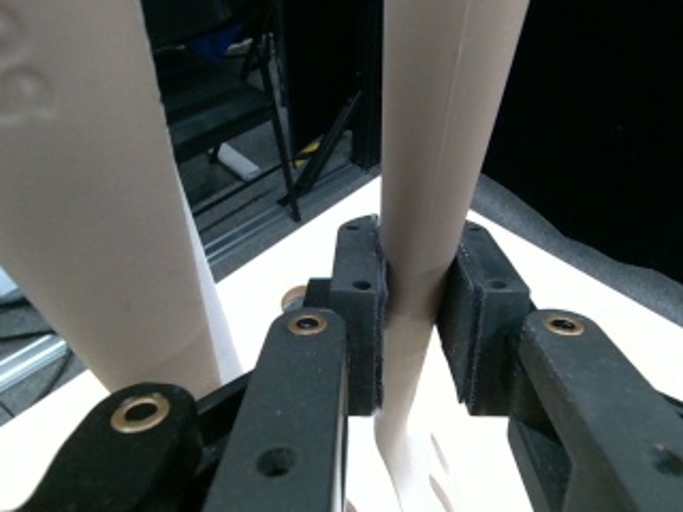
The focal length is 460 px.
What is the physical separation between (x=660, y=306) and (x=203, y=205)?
139.4 centimetres

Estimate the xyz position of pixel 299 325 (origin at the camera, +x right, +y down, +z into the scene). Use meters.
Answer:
(-0.006, 0.011, 0.074)

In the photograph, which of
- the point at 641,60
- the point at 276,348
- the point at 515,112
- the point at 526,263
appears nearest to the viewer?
the point at 276,348

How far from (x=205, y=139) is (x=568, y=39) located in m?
0.90

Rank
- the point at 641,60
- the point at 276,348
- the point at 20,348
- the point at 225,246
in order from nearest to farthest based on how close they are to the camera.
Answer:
1. the point at 276,348
2. the point at 641,60
3. the point at 20,348
4. the point at 225,246

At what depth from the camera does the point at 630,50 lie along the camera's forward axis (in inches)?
38.69

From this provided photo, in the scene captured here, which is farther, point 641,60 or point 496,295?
point 641,60

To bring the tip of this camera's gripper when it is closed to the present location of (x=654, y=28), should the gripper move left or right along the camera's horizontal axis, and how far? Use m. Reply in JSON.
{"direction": "right", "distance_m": 0.649}

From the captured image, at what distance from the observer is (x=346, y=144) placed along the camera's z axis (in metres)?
1.79

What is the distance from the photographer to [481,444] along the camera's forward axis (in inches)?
15.01

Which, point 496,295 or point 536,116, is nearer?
point 496,295

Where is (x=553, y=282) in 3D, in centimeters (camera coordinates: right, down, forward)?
(24.1, 3.0, 50.7)

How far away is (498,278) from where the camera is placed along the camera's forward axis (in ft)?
0.26

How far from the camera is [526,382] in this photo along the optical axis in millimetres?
72

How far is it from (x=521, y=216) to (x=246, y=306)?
120.5 cm

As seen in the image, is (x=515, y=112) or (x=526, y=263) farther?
(x=515, y=112)

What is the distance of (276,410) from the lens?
56mm

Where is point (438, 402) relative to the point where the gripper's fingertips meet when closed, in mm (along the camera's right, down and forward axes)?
(69, 129, 298)

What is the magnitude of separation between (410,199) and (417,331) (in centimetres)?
3.9

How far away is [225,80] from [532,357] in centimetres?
131.6

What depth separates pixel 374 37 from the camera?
1.35 metres

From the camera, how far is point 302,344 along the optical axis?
0.224ft

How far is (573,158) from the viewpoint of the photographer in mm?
1224

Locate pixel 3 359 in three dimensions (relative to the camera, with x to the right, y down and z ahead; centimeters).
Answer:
(-79.9, 24.6, 115.8)

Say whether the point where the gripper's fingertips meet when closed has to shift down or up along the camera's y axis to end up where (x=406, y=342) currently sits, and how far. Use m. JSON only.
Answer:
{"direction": "down", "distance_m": 0.018}

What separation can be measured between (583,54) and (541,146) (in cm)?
27.5

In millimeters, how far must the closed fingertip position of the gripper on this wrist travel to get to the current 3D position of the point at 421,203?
36
